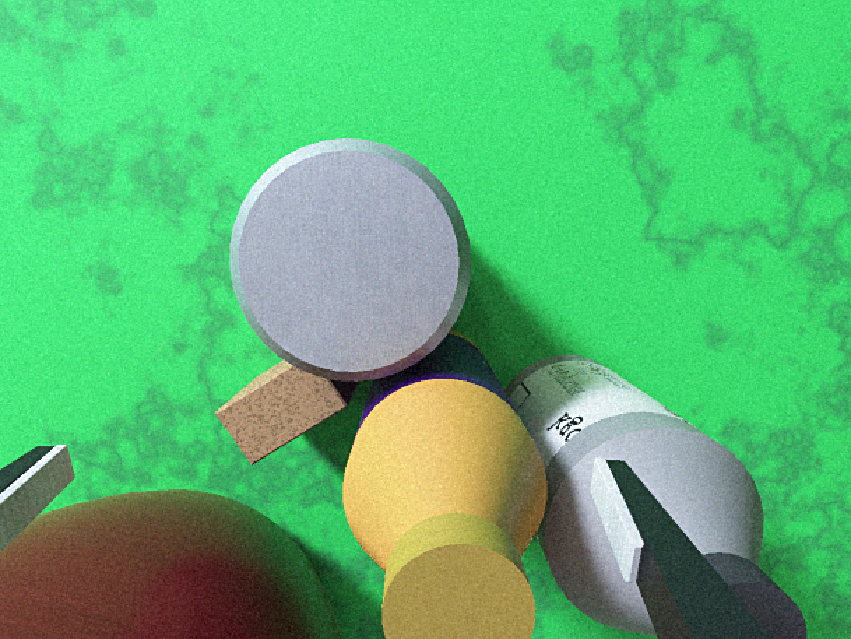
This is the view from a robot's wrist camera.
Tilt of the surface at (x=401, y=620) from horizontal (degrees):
0
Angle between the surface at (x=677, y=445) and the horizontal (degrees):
57
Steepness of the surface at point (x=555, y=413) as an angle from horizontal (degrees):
90
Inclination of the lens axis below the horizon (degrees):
82
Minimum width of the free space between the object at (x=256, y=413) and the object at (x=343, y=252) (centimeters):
0.5
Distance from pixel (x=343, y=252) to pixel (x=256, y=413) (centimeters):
9.0
